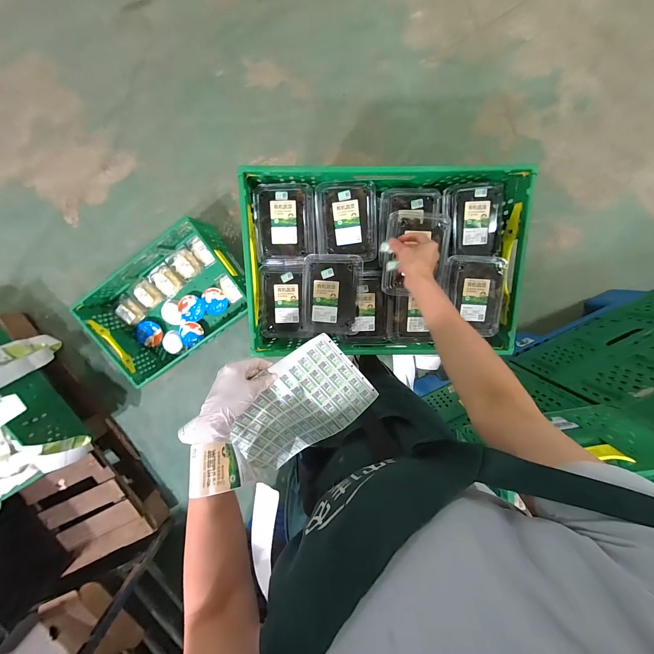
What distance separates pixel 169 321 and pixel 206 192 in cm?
56.8

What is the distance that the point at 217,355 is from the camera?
128.3cm

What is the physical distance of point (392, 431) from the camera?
453mm

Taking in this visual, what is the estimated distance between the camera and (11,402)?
960mm

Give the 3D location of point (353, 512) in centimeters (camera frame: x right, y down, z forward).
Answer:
(2.8, 19.4, 28.8)

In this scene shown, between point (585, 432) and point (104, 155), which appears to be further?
point (104, 155)

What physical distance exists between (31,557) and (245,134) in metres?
2.026

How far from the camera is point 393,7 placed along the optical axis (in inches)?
38.89

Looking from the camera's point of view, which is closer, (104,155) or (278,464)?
(278,464)

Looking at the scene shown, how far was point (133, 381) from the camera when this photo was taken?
107.5cm

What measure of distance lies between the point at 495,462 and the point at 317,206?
569 mm

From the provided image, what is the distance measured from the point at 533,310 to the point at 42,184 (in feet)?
7.003

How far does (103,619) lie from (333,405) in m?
1.401

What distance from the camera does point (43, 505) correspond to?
1.246 meters

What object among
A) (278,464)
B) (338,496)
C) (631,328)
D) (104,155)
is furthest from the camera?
(104,155)

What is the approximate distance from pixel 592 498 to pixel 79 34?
5.825 feet

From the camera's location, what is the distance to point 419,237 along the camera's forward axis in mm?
500

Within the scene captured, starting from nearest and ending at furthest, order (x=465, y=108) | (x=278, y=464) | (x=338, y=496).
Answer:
(x=338, y=496), (x=278, y=464), (x=465, y=108)

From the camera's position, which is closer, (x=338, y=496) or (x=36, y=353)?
(x=338, y=496)

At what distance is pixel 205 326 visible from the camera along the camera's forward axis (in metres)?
1.221

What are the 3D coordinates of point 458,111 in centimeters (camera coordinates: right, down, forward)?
(49.2, -81.1, 103.7)

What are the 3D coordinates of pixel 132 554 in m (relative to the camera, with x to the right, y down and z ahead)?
(-0.918, 1.075, 1.304)

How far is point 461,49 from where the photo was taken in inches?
40.88
